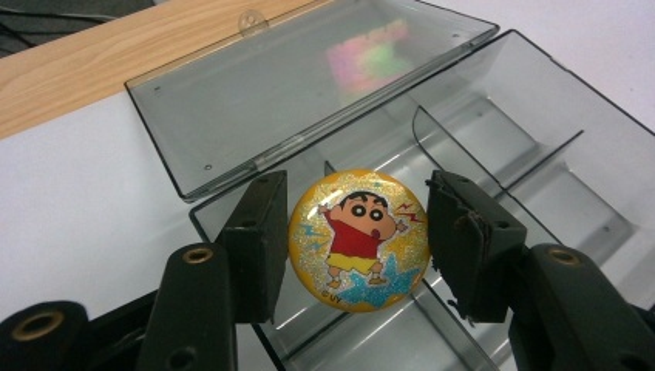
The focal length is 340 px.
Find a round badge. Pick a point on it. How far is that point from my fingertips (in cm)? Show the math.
Where the fingertips would meet: at (356, 208), depth ~ 11.4 cm
Round badge: at (357, 226), depth ~ 8.9 cm
Forward = object depth - fingertip depth = 8.9 - 11.4 = -2.5 cm
Right of the fingertips ~ -0.2 cm
Down from the fingertips ~ 0.3 cm
Straight-line distance = sqrt(forward**2 + right**2 + down**2) = sqrt((-2.5)**2 + (-0.2)**2 + 0.3**2) = 2.5 cm
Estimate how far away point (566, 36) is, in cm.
23.8
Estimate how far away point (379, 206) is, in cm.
9.1
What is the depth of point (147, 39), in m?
0.246
